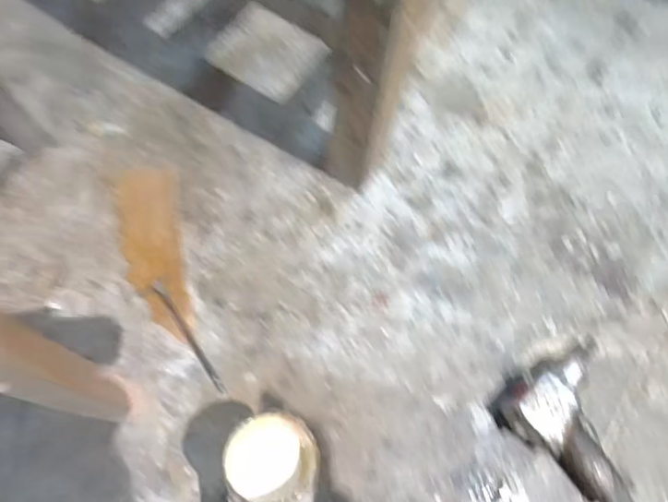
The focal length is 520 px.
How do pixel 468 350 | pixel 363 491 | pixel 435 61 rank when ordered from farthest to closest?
pixel 435 61, pixel 468 350, pixel 363 491

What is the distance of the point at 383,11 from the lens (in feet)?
1.426

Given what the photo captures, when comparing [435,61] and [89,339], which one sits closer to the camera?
[89,339]

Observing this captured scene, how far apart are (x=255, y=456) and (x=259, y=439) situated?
0.014 m

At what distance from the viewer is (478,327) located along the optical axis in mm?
660

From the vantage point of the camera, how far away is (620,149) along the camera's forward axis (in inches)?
30.51

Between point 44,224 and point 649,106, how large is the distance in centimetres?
90.6

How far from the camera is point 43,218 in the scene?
2.282 ft

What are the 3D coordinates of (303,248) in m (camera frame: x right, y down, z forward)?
(-0.041, -0.003, 0.689)

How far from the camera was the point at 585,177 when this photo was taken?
0.751 meters

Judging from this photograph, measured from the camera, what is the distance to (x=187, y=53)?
0.805 m

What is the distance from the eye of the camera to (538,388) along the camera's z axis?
1.889ft

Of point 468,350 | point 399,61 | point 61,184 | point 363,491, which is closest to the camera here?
point 399,61

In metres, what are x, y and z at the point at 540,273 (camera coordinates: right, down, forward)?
(0.275, 0.030, 0.692)

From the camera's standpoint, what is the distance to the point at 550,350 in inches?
25.54

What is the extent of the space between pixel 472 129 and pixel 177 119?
0.435 metres

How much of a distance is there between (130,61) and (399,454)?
2.265 ft

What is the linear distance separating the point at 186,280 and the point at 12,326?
28.3 centimetres

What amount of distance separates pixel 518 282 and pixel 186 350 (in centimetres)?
43.5

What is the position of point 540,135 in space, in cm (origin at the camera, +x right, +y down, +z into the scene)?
(30.8, -17.3, 77.5)

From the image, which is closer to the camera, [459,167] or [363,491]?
[363,491]

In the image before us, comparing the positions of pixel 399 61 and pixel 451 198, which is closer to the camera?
pixel 399 61

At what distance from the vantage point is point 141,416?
0.599 meters
